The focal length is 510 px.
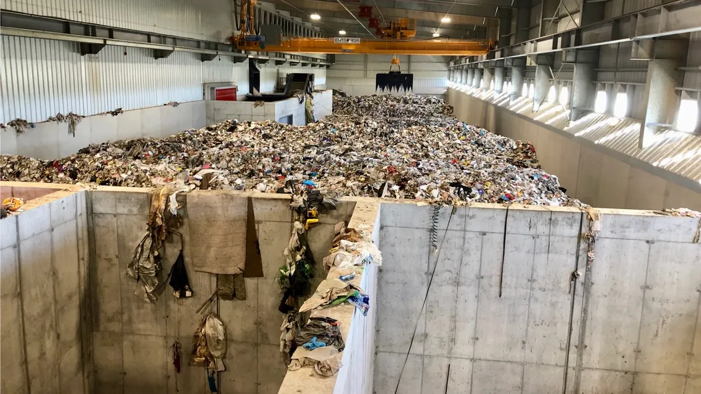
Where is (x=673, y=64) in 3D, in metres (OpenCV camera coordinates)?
(6.49, -2.66, 10.19)

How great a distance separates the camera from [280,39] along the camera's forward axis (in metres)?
22.6

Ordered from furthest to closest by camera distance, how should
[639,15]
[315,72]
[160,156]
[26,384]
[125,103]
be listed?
[315,72] → [125,103] → [160,156] → [639,15] → [26,384]

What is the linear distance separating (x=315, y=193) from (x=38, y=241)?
3862mm

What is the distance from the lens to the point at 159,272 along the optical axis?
26.2ft

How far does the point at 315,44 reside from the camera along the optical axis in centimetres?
2212

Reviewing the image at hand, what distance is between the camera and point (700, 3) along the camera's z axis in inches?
304

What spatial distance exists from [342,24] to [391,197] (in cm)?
2810

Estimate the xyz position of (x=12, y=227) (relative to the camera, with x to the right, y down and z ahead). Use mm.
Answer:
(-4304, 387, 6469)

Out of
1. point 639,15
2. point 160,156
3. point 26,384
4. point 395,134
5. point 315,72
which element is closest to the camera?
point 26,384

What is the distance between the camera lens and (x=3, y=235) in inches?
251

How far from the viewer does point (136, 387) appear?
840 cm

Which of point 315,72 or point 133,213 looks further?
point 315,72

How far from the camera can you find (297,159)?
12.4 metres

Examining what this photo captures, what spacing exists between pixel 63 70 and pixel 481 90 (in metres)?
24.8

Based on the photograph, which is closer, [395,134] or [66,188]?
[66,188]

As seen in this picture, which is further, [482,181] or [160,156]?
[160,156]

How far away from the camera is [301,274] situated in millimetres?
7590

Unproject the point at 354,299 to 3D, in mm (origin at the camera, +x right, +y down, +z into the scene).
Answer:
(46, 1073, 5301)

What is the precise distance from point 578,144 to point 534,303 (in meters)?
7.51

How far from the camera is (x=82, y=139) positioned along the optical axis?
42.0 ft

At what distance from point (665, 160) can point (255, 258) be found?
786cm

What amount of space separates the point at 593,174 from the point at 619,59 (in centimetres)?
327
